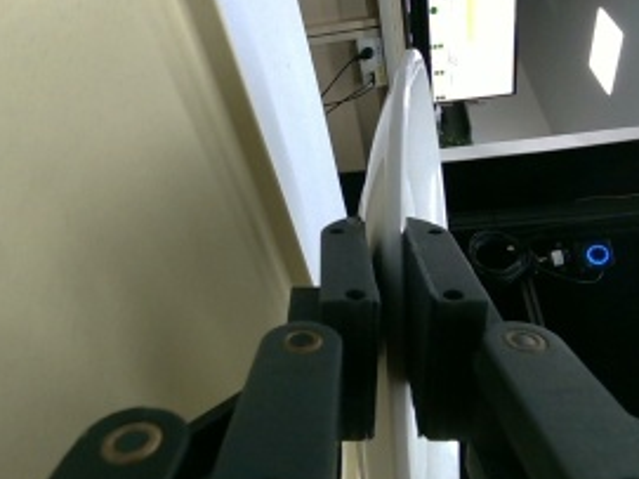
Input: depth check: the point at (293, 267) beyond the point at (385, 17)? True or false?
Output: false
Input: Who is nearer to the camera, the point at (57, 456) or the point at (635, 1)?
Output: the point at (57, 456)
Input: Compare the point at (152, 263) with the point at (630, 392): which one is closer to the camera?
Output: the point at (152, 263)
Input: Can you tell how far the point at (149, 194) is from the camera?
Output: 14.8 cm
Input: how far is it the point at (152, 263) to the point at (293, 267)
Output: 12.3 cm
